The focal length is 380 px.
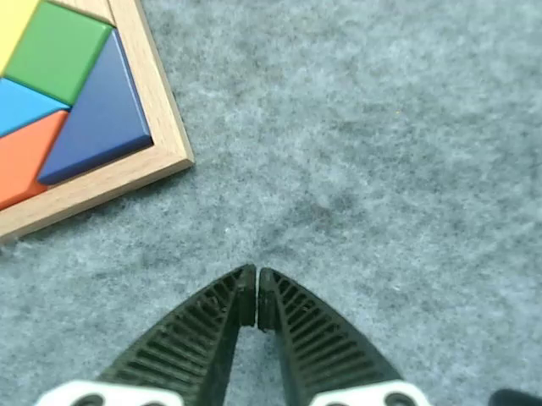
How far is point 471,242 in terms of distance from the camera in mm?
124

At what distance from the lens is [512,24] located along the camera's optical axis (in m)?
0.131

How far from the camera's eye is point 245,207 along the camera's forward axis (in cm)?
13.7

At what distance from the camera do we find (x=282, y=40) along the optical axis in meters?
0.143

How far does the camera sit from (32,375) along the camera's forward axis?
14.0cm

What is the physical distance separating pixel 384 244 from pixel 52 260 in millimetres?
123

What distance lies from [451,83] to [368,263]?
6.8cm

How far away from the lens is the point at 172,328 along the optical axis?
93mm

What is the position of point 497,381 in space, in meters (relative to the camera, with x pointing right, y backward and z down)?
(0.066, -0.115, 0.053)

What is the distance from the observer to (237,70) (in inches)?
5.67

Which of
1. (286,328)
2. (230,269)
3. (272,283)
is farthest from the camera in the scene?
(230,269)

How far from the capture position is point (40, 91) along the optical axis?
0.485 ft

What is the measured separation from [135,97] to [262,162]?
5.3 centimetres

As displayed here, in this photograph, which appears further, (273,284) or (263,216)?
(263,216)

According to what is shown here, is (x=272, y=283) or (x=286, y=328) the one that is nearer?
(x=286, y=328)

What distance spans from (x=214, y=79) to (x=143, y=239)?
0.066m

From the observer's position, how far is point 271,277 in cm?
11.8

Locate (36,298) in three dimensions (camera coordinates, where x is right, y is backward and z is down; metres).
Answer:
(-0.091, -0.144, 0.036)

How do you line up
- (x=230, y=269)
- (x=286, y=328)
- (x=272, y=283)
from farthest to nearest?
(x=230, y=269) → (x=272, y=283) → (x=286, y=328)

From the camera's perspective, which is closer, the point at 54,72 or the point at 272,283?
the point at 272,283

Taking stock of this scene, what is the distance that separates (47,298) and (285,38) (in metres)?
0.132

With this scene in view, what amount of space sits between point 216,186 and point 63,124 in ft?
0.208

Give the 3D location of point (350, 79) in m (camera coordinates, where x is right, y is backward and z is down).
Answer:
(0.025, -0.137, -0.044)
